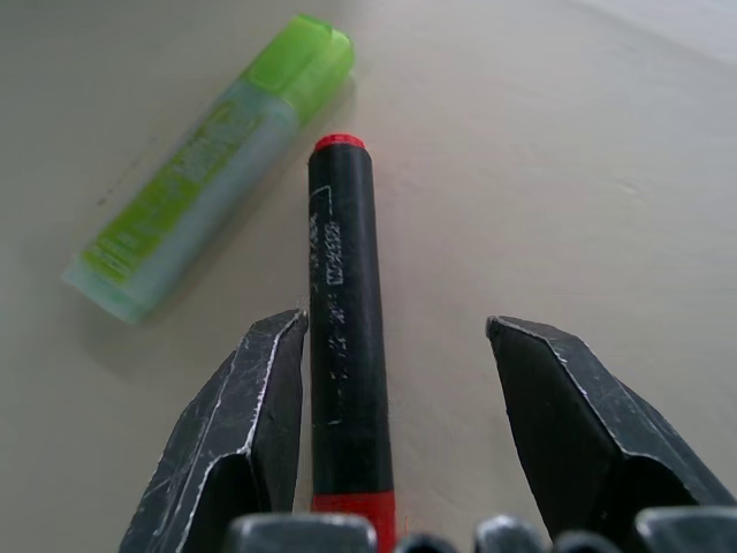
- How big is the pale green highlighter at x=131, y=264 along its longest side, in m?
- 0.109 meters.
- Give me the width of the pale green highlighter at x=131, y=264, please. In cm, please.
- 2.4 centimeters.
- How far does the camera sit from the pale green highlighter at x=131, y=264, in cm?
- 11.7 centimeters.
